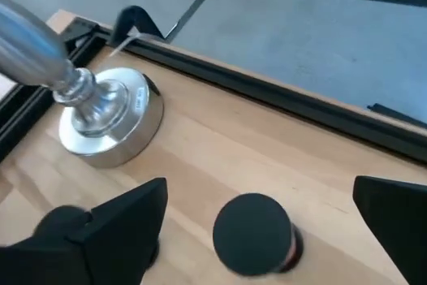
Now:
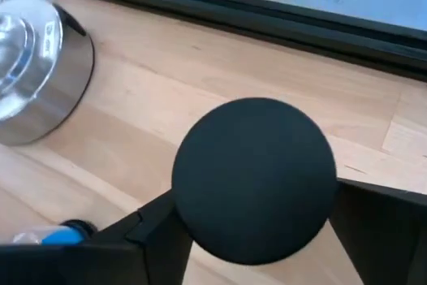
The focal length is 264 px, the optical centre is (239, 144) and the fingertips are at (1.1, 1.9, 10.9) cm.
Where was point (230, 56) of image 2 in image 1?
[261, 122]
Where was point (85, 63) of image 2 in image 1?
[157, 114]
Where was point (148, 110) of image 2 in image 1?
[199, 153]
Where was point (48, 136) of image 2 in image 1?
[125, 164]
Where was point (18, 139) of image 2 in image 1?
[104, 165]
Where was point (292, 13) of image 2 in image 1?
[311, 103]
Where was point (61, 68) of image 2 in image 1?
[144, 119]
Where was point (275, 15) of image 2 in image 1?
[296, 101]
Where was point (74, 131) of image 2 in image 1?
[144, 163]
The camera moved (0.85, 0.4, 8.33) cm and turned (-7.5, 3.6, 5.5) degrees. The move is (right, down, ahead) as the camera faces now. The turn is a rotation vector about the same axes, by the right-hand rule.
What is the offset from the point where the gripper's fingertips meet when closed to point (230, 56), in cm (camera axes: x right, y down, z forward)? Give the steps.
In image 1: (261, 122)
Lens distortion: small
Without the rotation = (261, 122) rotated by (7.5, -3.6, -5.5) degrees = (241, 86)
Parallax in y = 86 - 56 = 30 px
Pixels from centre = 86 - 144 = -58 px
Depth = (focal length * move down - pixels from centre * move ahead) / parallax = (264 * 0.4 - (-58) * 8.33) / 30 = (105.6 - (-483.14)) / 30 = 588.74 / 30 = 19.6 cm
Right of the camera = (x - centre x) * depth / focal length = (230 - 239) * 19.6 / 264 = -0.7 cm
Down from the camera = (y - centre y) * depth / focal length = (56 - 144) * 19.6 / 264 = -6.5 cm
From the fingertips = (right, down, depth) - fingertips = (-0.7, -6.5, 19.6) - (1.1, 1.9, 10.9) = (-1.8, -8.4, 8.7) cm
Is that point where the fingertips would close? no
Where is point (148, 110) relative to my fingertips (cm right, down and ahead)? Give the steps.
In image 1: (199, 153)
Lens distortion: small
Without the rotation = (199, 153) rotated by (7.5, -3.6, -5.5) degrees = (181, 123)
Parallax in x = 181 - 148 = 33 px
Pixels from centre = 181 - 239 = -58 px
Depth = (focal length * move right - pixels from centre * move ahead) / parallax = (264 * 0.85 - (-58) * 8.33) / 33 = (224.4 - (-483.14)) / 33 = 707.54 / 33 = 21.4 cm
Right of the camera = (x - centre x) * depth / focal length = (148 - 239) * 21.4 / 264 = -7.4 cm
Down from the camera = (y - centre y) * depth / focal length = (110 - 144) * 21.4 / 264 = -2.8 cm
From the fingertips = (right, down, depth) - fingertips = (-7.4, -2.8, 21.4) - (1.1, 1.9, 10.9) = (-8.5, -4.7, 10.5) cm
Is that point where the fingertips would close? no
